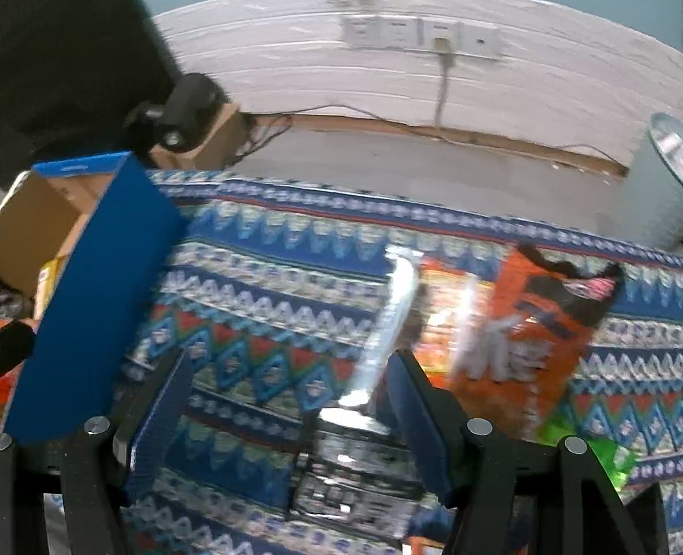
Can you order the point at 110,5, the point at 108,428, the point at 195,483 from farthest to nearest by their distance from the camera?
the point at 110,5 → the point at 195,483 → the point at 108,428

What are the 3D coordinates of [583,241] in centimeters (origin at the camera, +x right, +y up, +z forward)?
(22.4, 3.0, 27.0)

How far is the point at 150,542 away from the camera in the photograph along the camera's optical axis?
0.203 meters

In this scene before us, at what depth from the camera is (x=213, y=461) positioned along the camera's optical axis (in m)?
0.246

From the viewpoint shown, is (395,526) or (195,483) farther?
(195,483)

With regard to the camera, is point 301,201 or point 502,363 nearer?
point 502,363

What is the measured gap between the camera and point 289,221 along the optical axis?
327mm

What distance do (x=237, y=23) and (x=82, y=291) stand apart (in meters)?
0.752

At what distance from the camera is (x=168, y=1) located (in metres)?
0.605

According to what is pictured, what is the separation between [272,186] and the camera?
336mm

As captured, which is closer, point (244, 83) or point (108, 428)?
point (108, 428)

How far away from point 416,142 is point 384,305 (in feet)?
2.232

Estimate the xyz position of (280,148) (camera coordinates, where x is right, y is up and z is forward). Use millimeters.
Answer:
(-159, 350, 910)

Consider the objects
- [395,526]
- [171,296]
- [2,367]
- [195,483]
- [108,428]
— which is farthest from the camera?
[171,296]

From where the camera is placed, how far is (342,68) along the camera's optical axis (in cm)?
74.1

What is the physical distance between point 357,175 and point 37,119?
74.9 centimetres

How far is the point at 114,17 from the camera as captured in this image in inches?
21.40

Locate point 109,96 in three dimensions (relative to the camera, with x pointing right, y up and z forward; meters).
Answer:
(-0.537, 0.435, 0.637)

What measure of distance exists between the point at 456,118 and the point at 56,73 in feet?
3.039

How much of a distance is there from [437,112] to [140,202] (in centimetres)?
74.0

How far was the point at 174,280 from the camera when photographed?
308 millimetres

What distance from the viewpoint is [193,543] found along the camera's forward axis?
208mm

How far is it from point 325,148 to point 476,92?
0.411m
